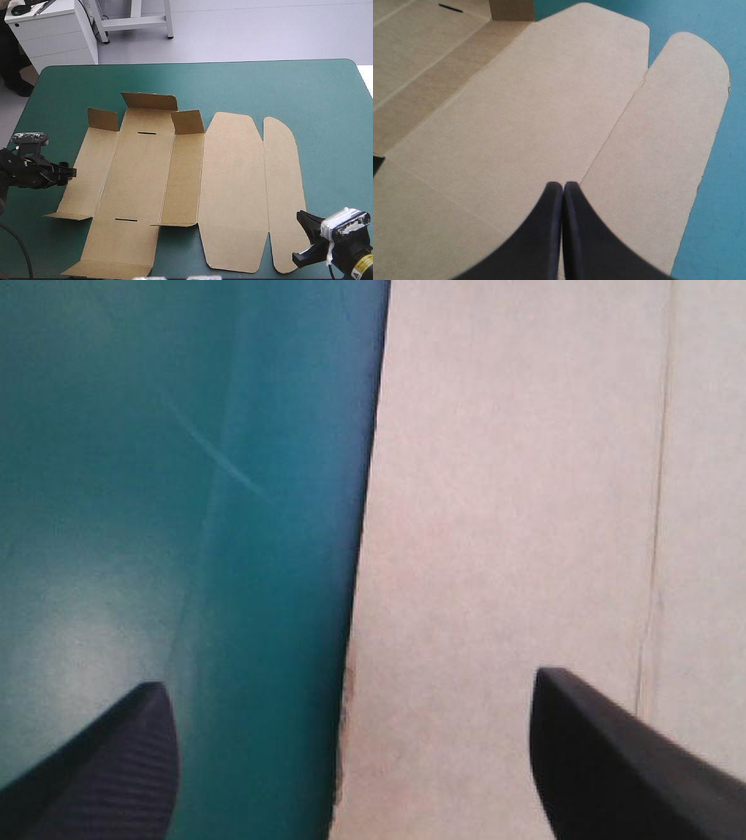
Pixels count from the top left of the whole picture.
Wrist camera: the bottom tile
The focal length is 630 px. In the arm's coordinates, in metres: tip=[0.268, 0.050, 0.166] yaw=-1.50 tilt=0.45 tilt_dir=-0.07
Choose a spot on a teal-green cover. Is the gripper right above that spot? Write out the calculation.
Teal-green cover: at (94, 473)
Spot straight below the gripper: (332, 672)
Error right in the image ≈ -0.079 m
Error up in the image ≈ 0.071 m
Image right, in the arm's axes = (cos(yaw), sin(yaw)) = (cos(-1.50), sin(-1.50)) = (0.071, -0.997)
Image up, in the arm's axes = (-sin(yaw), cos(yaw)) = (0.997, 0.071)
Move = error right * image right + error up * image up = -0.079 * (0.071, -0.997) + 0.071 * (0.997, 0.071) = (0.065, 0.084) m
Target = tip + move = (0.268, 0.050) + (0.065, 0.084) = (0.333, 0.134) m
Distance to move = sqrt(0.065^2 + 0.084^2) = 0.106 m
Lined up (within 0.02 m)? 0.106 >= 0.02, so no
